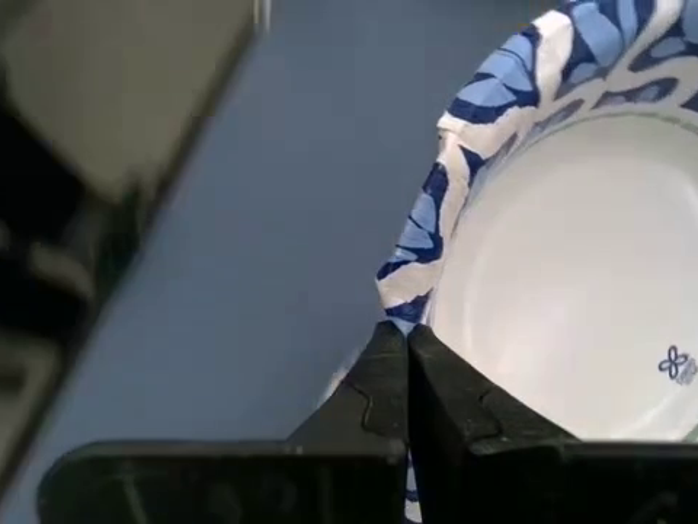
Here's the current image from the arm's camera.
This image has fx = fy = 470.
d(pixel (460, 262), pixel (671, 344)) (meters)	0.095
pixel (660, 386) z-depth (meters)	0.171
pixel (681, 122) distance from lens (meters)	0.153
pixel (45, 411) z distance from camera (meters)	0.322
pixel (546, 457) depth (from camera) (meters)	0.040
